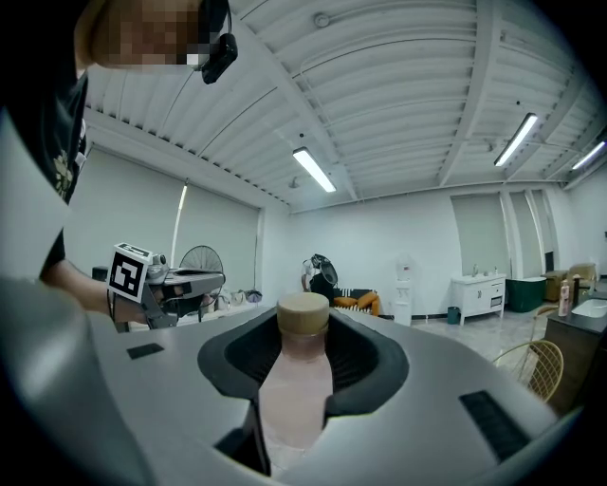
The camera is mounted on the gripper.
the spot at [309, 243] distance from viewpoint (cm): 397
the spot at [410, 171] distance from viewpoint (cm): 230
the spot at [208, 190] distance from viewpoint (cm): 250
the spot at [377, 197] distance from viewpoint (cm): 310
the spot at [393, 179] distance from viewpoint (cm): 264
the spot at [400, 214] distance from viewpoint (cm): 288
